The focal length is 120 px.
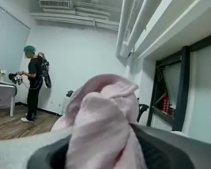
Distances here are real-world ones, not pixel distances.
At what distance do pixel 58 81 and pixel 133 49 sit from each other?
7.569 feet

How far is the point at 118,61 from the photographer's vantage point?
10.981 ft

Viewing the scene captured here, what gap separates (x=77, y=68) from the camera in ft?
11.167

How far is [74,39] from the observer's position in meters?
3.397

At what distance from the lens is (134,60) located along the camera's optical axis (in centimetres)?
295.6

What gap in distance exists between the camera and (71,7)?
2.709 m

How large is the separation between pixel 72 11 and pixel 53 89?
231.9cm

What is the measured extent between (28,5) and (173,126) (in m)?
4.456

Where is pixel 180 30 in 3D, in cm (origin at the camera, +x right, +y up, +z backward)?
(66.2, 45.9, -86.0)

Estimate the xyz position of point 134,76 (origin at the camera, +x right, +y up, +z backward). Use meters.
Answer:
(0.730, 0.183, -3.002)

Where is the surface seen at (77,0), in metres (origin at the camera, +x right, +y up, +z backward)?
(-0.822, 2.342, -2.818)

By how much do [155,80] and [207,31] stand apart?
1472 mm

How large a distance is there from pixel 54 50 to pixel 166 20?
10.708 ft

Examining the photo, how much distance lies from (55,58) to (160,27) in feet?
10.192

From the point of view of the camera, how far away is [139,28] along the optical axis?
1.389m

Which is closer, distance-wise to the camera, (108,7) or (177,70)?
(177,70)

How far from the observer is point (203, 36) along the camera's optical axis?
859 mm

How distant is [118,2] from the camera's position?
105.01 inches

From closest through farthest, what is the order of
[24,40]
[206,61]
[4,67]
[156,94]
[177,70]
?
1. [206,61]
2. [177,70]
3. [156,94]
4. [4,67]
5. [24,40]

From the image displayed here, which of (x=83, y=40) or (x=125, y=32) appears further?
(x=83, y=40)

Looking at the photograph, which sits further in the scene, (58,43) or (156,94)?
(58,43)

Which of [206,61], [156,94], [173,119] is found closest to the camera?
[206,61]

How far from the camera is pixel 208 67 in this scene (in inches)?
35.31
